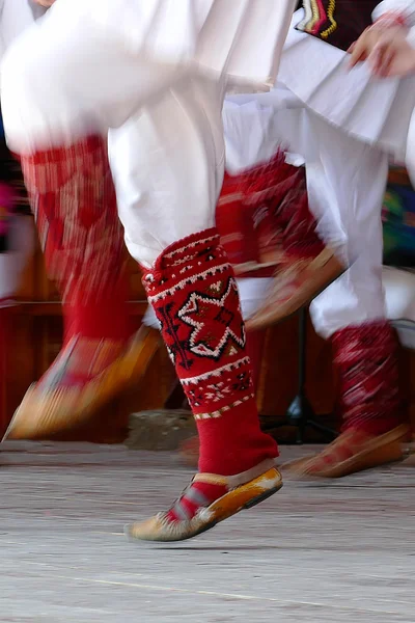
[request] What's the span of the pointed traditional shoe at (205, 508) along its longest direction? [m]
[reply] ~0.25 m
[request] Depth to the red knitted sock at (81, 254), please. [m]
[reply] ~3.03 m
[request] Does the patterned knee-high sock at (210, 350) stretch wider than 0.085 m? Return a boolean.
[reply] true
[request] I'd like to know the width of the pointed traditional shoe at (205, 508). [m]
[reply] ~0.08 m
